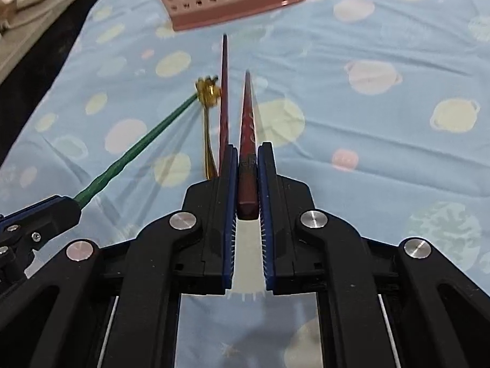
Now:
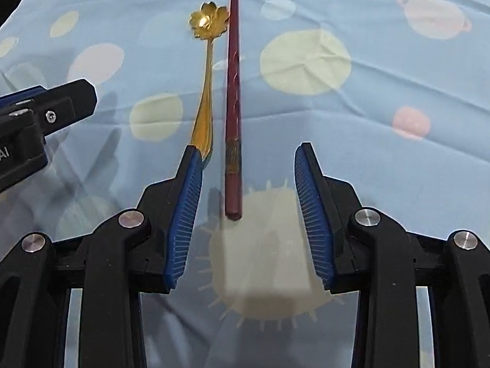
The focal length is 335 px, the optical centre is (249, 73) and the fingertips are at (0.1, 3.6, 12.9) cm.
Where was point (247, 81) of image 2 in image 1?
[233, 142]
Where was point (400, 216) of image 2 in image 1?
[348, 219]
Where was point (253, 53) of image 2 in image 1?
[237, 120]
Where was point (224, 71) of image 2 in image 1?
[217, 136]
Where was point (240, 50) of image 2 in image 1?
[228, 119]
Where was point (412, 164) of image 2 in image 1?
[344, 188]
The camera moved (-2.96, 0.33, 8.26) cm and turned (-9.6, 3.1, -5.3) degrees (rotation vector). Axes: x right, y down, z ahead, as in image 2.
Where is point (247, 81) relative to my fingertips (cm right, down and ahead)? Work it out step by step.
Match in image 1: (233, 142)
Lens distortion: small
Without the rotation = (233, 142) rotated by (9.6, -3.1, 5.3) degrees = (212, 83)
Shift in x = 212 − 247 = -35 px
Pixels from centre = 212 − 249 = -37 px
Depth = (focal length × move right − pixels from centre × move ahead) ÷ shift = (335 × (-2.96) − (-37) × 8.26) ÷ (-35) = (-991.6 − (-305.62)) ÷ (-35) = -685.98 ÷ (-35) = 19.6 cm
Right of the camera = (x − centre x) × depth ÷ focal length = (247 − 249) × 19.6 ÷ 335 = -0.1 cm
Down from the camera = (y − centre y) × depth ÷ focal length = (81 − 73) × 19.6 ÷ 335 = 0.5 cm
Offset = (right, down, depth) − fingertips = (-0.1, 0.5, 19.6) − (0.1, 3.6, 12.9) = (-0.2, -3.1, 6.7) cm
Between the fingers? no
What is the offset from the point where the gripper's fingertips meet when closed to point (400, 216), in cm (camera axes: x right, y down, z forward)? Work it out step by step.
Match in image 1: (348, 219)
Lens distortion: too large to triangulate
Depth ≈ 12.4 cm
Right of the camera ≈ 6.5 cm
Down from the camera ≈ 6.2 cm
Offset = (right, down, depth) − fingertips = (6.5, 6.2, 12.4) − (0.1, 3.6, 12.9) = (6.4, 2.6, -0.5) cm
Between the fingers? no
